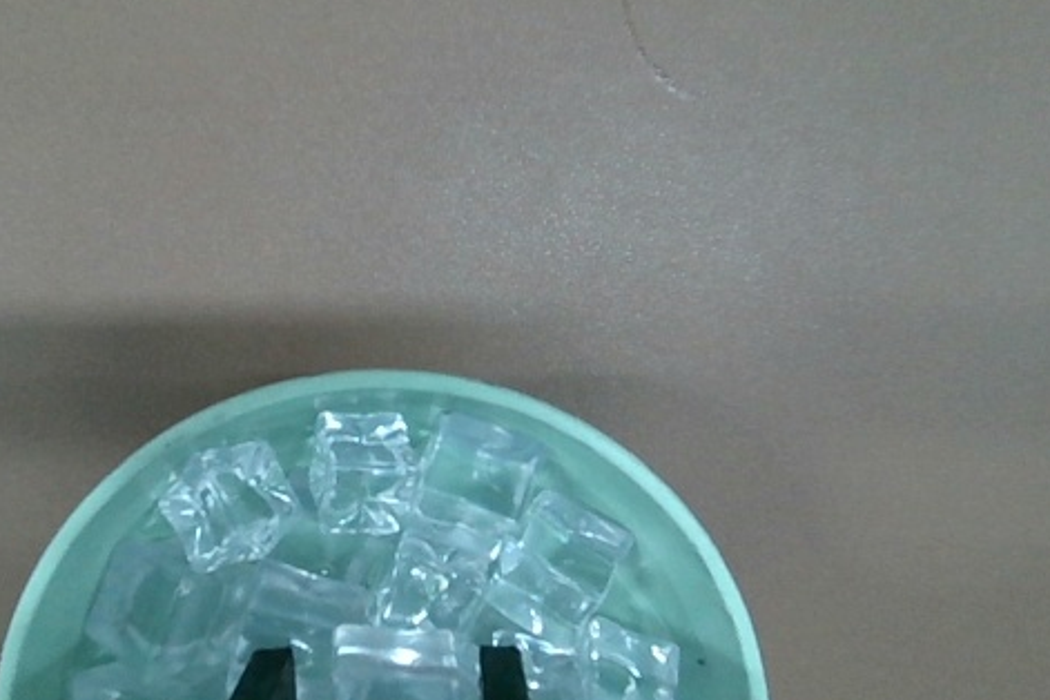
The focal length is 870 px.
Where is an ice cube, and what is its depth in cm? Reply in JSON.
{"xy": [228, 504], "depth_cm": 16.4}
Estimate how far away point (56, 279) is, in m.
0.19
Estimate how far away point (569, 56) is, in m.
0.19
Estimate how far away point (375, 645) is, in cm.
16.3
